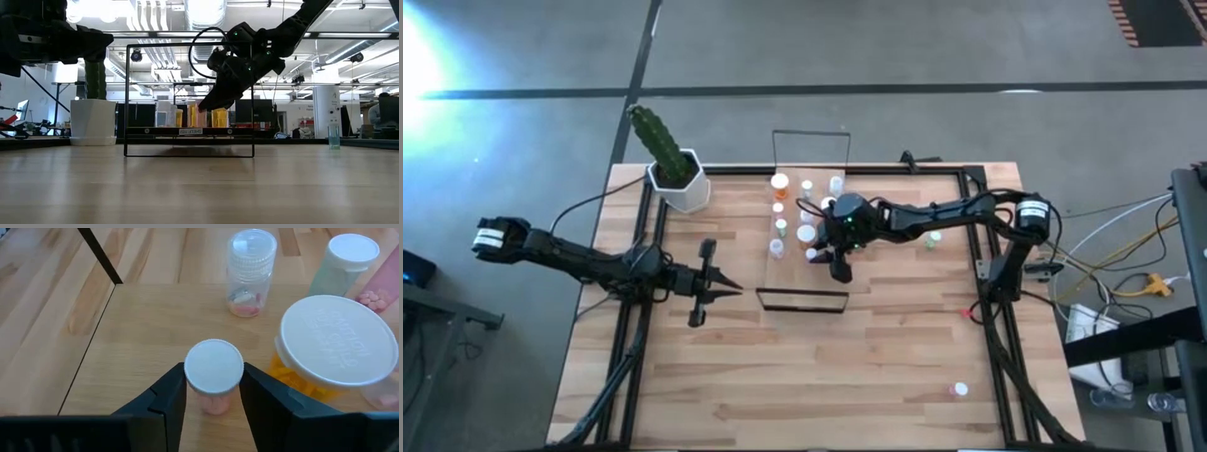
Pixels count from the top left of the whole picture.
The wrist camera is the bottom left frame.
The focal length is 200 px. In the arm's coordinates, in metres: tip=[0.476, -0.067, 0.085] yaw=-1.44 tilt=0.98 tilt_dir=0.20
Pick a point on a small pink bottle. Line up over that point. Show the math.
Small pink bottle: pixel (213, 376)
Where the gripper would land: (217, 375)
Offset right in the picture ≈ -0.002 m
Offset up in the picture ≈ -0.010 m
Picture right, in the arm's axes = (cos(yaw), sin(yaw)) = (cos(-1.44), sin(-1.44)) = (0.130, -0.991)
Picture up, in the arm's axes = (-sin(yaw), cos(yaw)) = (0.991, 0.130)
Move = offset right × picture right + offset up × picture up = -0.002 × (0.130, -0.991) + (-0.010) × (0.991, 0.130) = (-0.010, 0.001) m
New position = tip + move = (0.476, -0.067) + (-0.010, 0.001) = (0.466, -0.066) m
Distance to move = √((-0.010)² + 0.001²) = 0.010 m
Lined up already (within 0.02 m)? 0.010 < 0.02, so yes
